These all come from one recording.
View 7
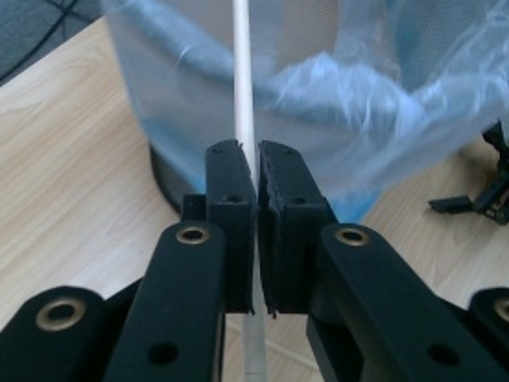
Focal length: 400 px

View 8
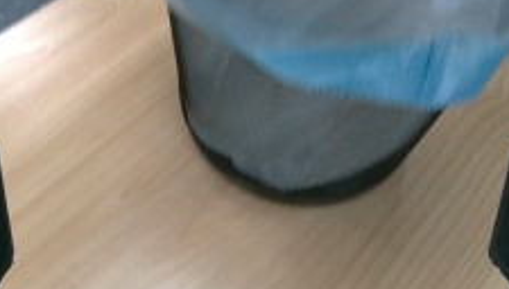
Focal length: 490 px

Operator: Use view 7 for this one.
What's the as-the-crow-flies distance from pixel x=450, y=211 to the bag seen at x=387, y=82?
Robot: The distance from pixel x=450, y=211 to the bag seen at x=387, y=82 is 33.3 cm.
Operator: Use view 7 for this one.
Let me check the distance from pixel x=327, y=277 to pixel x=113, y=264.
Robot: distance from pixel x=327, y=277 to pixel x=113, y=264 is roughly 34.7 cm
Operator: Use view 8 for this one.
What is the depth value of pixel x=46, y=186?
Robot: Pixel x=46, y=186 sits 36.3 cm from the camera.
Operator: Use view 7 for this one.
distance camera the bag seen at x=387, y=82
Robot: Along the camera's viewing axis, the bag seen at x=387, y=82 is 16.6 cm out.
